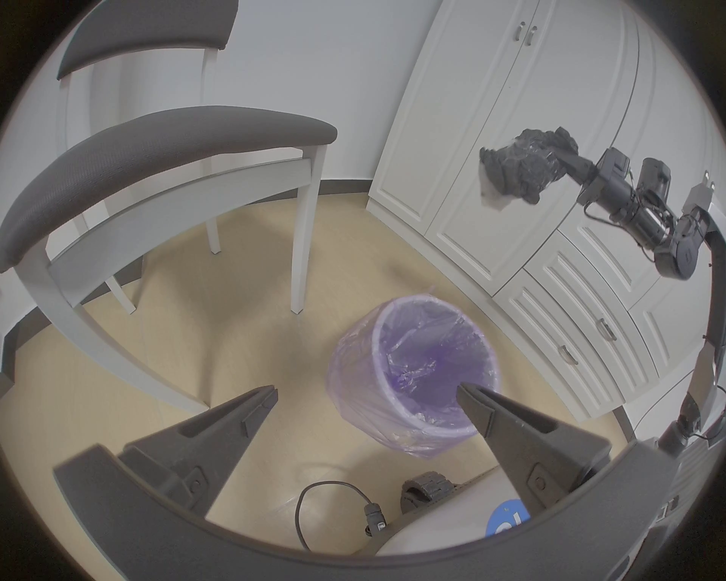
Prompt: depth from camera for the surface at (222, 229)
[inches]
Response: 24.7 inches

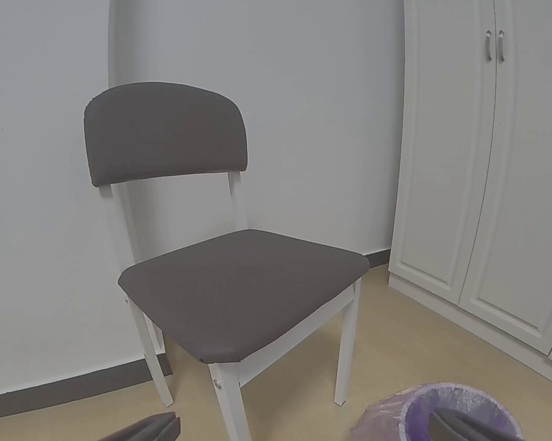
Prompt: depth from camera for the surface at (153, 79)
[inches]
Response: 32.8 inches

